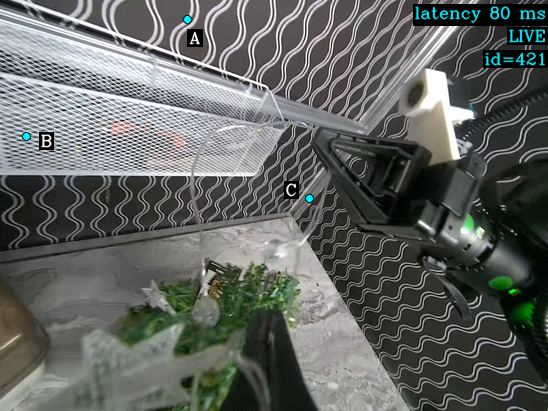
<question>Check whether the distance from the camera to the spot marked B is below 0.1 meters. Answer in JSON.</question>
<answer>{"result": false}</answer>
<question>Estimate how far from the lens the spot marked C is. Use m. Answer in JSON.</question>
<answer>{"result_m": 0.928}</answer>
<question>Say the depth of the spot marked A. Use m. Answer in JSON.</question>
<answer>{"result_m": 0.321}</answer>
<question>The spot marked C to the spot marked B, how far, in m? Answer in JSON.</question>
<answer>{"result_m": 0.814}</answer>
